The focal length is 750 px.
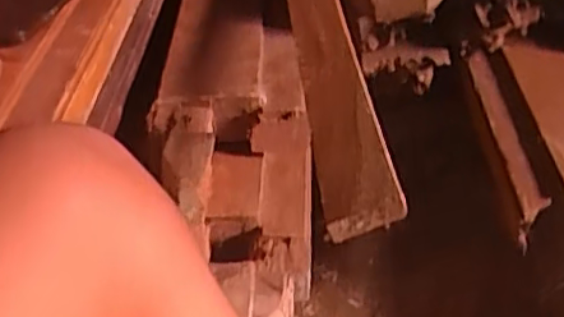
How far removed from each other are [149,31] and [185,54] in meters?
0.095

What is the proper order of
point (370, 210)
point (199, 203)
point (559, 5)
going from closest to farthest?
point (370, 210) → point (199, 203) → point (559, 5)

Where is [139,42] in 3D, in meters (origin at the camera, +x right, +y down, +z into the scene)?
(-0.146, -0.119, 0.757)

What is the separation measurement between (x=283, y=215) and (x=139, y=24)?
0.894 feet

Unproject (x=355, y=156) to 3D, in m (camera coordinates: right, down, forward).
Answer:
(0.042, -0.001, 0.433)

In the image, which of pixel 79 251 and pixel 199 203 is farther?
pixel 199 203

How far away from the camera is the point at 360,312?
0.797 meters

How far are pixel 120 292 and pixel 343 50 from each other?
272 millimetres

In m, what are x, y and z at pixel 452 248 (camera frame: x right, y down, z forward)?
(0.198, 0.105, 0.887)

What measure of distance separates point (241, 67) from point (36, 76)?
0.609 feet

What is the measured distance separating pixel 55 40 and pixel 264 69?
7.52 inches

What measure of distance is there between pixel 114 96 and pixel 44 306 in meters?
0.398

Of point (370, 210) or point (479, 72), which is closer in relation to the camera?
point (370, 210)

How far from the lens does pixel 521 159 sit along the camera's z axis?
0.697 m

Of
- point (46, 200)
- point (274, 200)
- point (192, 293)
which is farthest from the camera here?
point (274, 200)

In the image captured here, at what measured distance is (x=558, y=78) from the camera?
0.779 metres

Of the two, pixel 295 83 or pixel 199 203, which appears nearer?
pixel 199 203

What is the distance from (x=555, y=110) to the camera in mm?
732

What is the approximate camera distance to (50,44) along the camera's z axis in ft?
2.056

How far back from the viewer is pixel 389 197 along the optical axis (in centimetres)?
38.7

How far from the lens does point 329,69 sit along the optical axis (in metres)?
0.525

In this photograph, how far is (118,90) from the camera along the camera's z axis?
2.256ft

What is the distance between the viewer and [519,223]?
638mm
